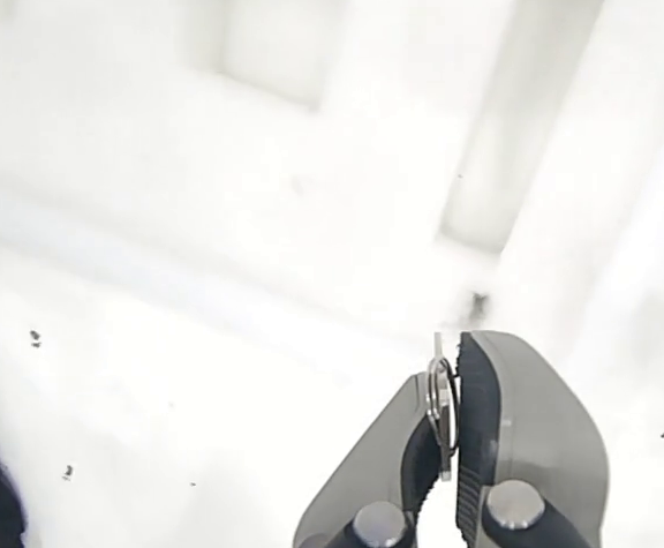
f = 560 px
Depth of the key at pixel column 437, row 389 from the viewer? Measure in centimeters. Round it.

11 centimeters

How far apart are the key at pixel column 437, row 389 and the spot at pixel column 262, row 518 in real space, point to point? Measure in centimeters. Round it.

23 centimeters

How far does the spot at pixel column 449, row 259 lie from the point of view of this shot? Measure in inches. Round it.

8 inches

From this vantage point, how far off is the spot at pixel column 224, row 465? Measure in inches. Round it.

12 inches

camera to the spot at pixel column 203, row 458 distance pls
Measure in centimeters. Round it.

30 centimeters

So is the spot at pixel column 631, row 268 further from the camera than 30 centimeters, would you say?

no

